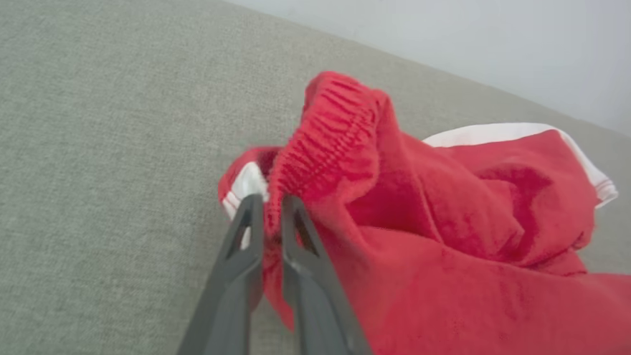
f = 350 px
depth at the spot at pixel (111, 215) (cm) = 14.8
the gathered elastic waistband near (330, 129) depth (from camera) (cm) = 10.8
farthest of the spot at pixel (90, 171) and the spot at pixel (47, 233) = spot at pixel (90, 171)
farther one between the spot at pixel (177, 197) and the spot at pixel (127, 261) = spot at pixel (177, 197)
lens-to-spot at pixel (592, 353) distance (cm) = 14.2
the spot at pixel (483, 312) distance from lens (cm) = 13.2
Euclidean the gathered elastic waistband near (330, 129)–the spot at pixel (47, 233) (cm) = 12.9
